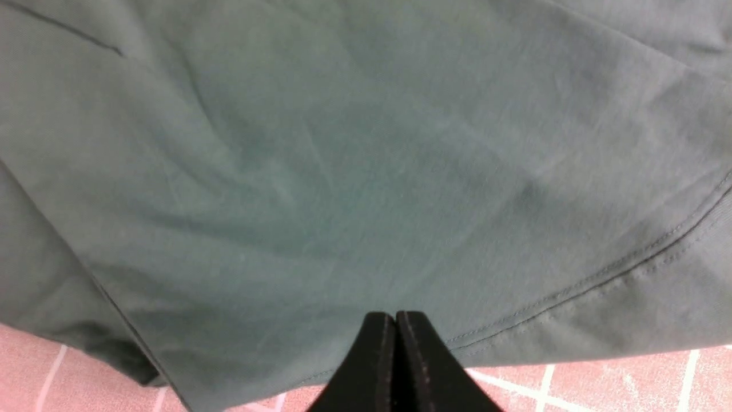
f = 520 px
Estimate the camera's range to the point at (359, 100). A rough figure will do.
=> approximately 21 centimetres
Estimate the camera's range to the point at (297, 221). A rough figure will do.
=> approximately 21 centimetres
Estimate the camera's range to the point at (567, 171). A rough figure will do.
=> approximately 20 centimetres
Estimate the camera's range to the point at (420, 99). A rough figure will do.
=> approximately 21 centimetres
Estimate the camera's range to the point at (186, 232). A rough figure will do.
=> approximately 21 centimetres
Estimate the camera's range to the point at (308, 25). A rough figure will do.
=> approximately 21 centimetres
